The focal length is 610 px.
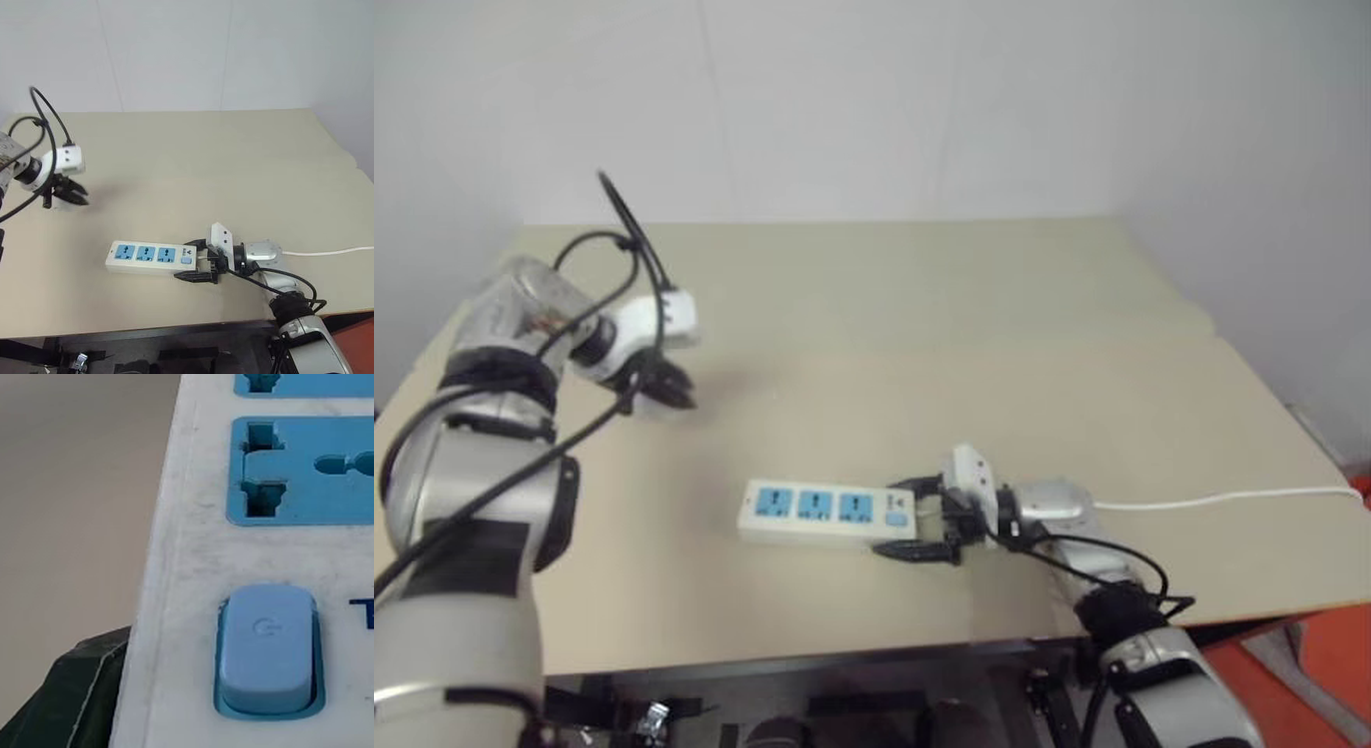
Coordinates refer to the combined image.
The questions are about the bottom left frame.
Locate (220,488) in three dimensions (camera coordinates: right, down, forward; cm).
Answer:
(0.5, -1.1, 9.8)

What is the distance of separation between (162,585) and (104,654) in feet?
0.04

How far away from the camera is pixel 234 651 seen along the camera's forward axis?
68 mm

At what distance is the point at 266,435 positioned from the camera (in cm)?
11.3

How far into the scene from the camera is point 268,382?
129 millimetres

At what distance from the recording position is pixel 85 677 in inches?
2.90

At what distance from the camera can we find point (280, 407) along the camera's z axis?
0.12 metres

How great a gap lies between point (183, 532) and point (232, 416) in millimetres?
36

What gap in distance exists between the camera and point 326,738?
0.204 feet

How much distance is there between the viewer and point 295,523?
89 millimetres

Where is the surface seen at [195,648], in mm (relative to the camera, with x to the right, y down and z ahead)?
(1, 10, 73)

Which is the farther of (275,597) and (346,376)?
(346,376)

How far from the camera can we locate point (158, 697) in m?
0.07

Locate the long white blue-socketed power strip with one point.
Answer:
[332,509]

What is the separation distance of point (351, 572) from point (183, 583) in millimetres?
22

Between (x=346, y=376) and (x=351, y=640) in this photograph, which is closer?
(x=351, y=640)
